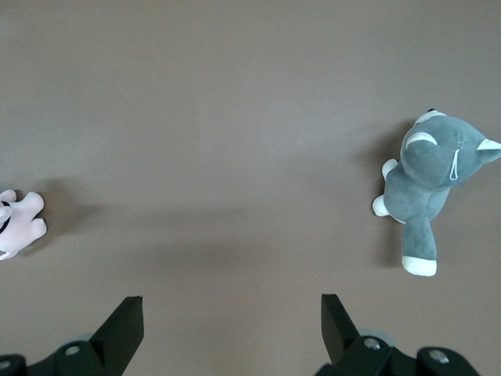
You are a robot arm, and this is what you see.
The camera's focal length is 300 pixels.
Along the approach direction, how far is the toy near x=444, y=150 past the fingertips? 280 millimeters.
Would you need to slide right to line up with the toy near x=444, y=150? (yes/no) Yes.
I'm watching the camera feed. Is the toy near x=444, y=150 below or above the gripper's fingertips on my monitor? Above.
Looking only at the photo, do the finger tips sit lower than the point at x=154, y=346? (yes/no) No.
